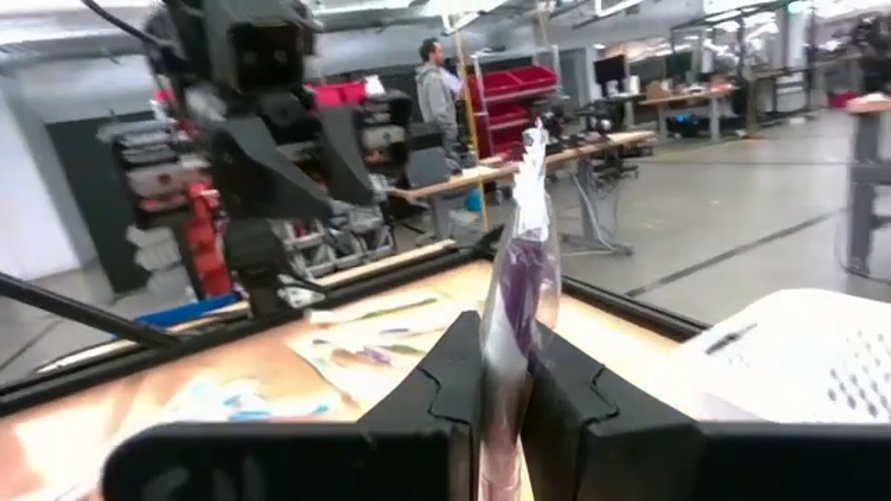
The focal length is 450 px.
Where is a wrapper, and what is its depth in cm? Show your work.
Position in the image: (524, 287)
Edge pixels: (486, 305), (556, 320)
Span in the image = √((556 - 486)² + (320 - 305)²) = 72 px
True span ≈ 1.3 cm
Distance = focal length × true span / span in the image = 450 × 1.3 / 72 = 8.1 cm
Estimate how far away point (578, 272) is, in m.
2.825
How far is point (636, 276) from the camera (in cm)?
259.5
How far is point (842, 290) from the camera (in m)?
2.034
